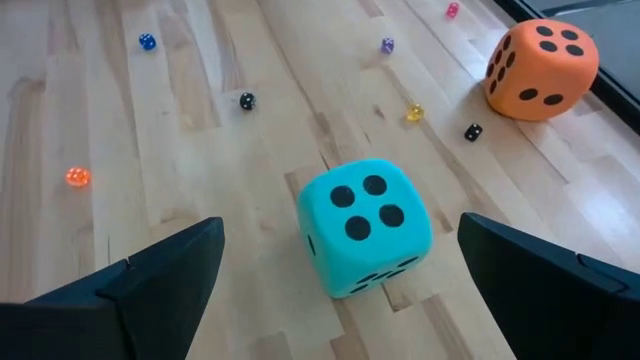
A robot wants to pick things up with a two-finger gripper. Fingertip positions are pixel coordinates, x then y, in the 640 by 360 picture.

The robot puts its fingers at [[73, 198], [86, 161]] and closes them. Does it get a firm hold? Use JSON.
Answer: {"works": true}

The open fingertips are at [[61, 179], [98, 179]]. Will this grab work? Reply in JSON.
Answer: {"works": true}

